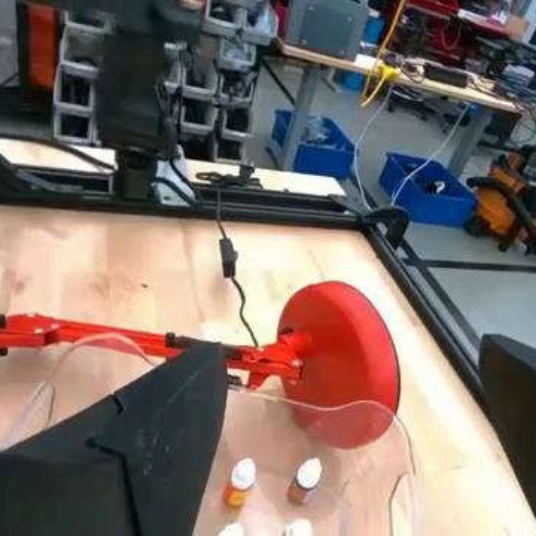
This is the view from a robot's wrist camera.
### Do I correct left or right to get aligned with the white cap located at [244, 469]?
Going by the photo, left.

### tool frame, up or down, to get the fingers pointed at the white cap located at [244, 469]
Go down.

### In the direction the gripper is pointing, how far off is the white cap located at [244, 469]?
The white cap located at [244, 469]: 19.5 centimetres.

